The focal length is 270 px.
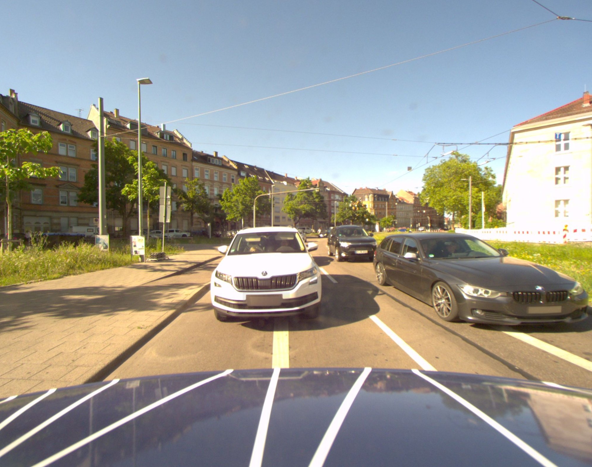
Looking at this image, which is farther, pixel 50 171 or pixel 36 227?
pixel 36 227

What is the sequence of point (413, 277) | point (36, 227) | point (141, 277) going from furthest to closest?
point (36, 227) → point (141, 277) → point (413, 277)

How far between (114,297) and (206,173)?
55790mm

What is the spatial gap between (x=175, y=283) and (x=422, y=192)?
60.7m

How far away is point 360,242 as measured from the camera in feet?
39.0

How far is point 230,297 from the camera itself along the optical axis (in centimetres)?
393

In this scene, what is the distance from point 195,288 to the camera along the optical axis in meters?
7.58

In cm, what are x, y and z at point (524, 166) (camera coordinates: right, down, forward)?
(2552, -754, 3208)

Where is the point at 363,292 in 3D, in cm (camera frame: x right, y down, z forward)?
(174, 153, 713)

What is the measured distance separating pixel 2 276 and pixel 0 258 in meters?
1.70

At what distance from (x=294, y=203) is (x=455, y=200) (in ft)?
113

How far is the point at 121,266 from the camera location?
10.7 metres

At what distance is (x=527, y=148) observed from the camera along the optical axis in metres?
31.9

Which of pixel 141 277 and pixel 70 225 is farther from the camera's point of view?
pixel 70 225

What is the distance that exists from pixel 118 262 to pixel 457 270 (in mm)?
12105

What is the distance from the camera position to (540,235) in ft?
69.2

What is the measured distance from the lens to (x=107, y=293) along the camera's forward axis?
22.0ft

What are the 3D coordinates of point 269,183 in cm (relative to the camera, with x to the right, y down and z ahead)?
(-777, -1424, 7585)

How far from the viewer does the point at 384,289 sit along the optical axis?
700 centimetres

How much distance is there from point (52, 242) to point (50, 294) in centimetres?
1663

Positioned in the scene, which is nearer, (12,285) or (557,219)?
(12,285)

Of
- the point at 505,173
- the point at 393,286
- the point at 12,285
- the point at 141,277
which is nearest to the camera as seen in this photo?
the point at 393,286

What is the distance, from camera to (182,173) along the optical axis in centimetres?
5296
